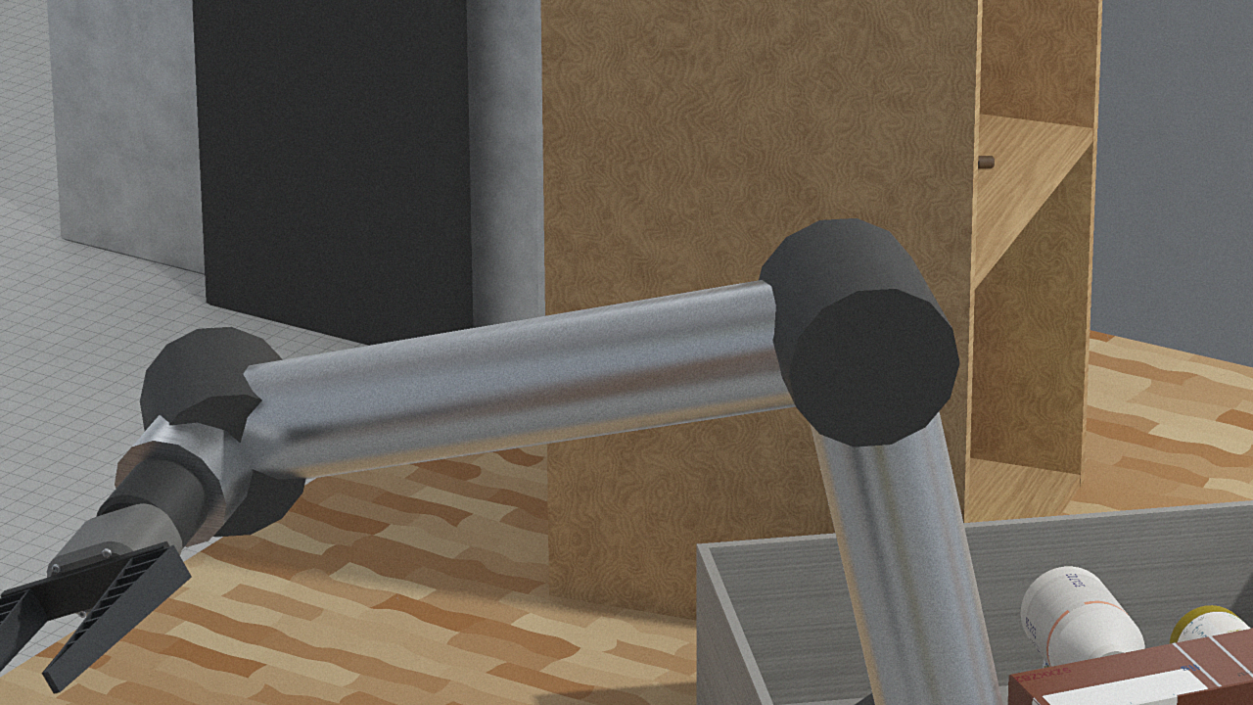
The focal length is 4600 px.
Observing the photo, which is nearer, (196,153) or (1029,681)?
(1029,681)

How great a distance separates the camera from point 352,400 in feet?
8.005

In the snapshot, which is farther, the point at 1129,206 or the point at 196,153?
the point at 196,153

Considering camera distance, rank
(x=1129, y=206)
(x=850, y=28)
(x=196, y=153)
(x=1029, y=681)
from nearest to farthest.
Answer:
(x=1029, y=681), (x=850, y=28), (x=1129, y=206), (x=196, y=153)

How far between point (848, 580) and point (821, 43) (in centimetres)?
62.1

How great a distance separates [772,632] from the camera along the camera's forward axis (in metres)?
2.949

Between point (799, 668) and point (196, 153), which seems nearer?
point (799, 668)

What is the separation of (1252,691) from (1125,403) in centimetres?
83.1

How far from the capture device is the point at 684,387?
2.328 m

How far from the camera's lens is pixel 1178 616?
9.823 feet

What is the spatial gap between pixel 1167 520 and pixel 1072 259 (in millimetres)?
301

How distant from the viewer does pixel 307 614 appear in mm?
3099

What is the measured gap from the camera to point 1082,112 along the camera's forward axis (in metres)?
3.162

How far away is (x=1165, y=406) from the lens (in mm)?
3399

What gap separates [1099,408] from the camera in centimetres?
339.7

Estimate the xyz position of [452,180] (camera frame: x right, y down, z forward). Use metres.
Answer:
(-0.213, -0.211, 5.637)

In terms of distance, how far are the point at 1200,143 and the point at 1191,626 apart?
2136mm

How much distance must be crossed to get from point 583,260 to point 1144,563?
41.5cm

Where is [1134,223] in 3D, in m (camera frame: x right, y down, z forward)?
(0.551, -0.140, 4.991)

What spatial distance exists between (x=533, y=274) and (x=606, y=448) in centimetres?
261.6

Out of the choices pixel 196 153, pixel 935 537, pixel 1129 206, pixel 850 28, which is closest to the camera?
pixel 935 537

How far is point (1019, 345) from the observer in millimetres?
3248

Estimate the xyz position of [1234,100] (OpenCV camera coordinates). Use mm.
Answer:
(645, -267, 4870)
